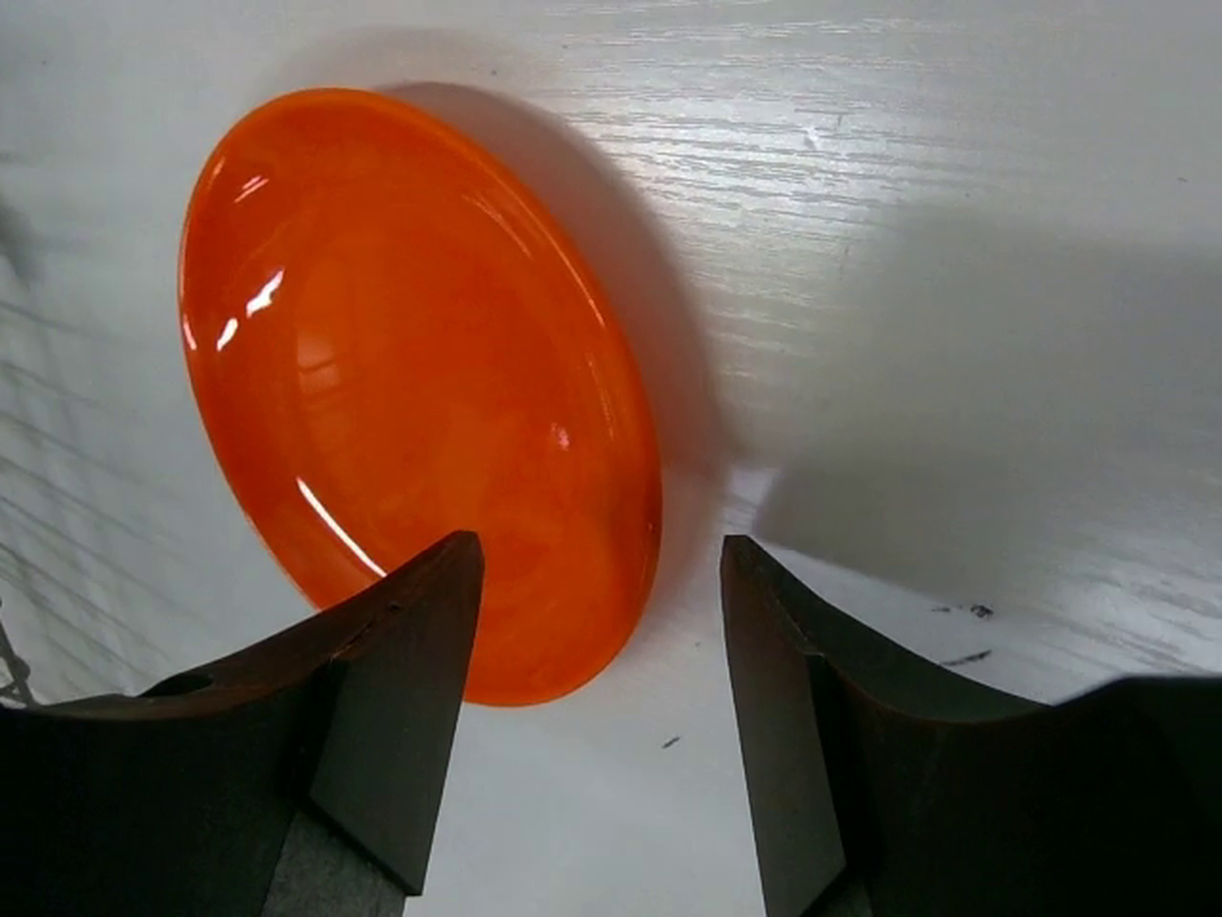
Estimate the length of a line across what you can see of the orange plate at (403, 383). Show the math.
Physical size: about 14.5 cm
Opposite edges: (272, 102), (567, 693)
Size in pixels = sqrt((567 - 272)^2 + (693 - 102)^2) = 661 px
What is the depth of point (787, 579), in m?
0.114
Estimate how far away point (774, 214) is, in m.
0.128
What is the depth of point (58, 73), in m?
0.219
